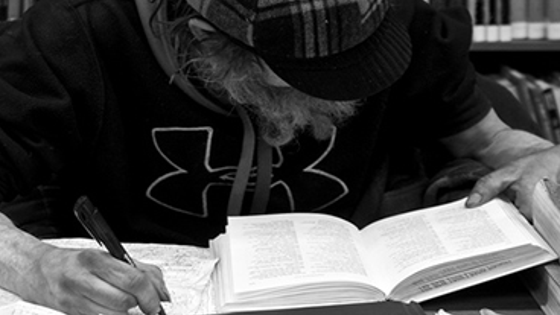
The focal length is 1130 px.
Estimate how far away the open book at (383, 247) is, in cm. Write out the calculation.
Edge pixels: (216, 267), (548, 245)
True size ~ 37.1 cm
Apparent size = sqrt((548 - 216)**2 + (267 - 245)**2) = 333 px
Depth = focal length * true size / apparent size = 1130 * 37.1 / 333 = 125.9 cm
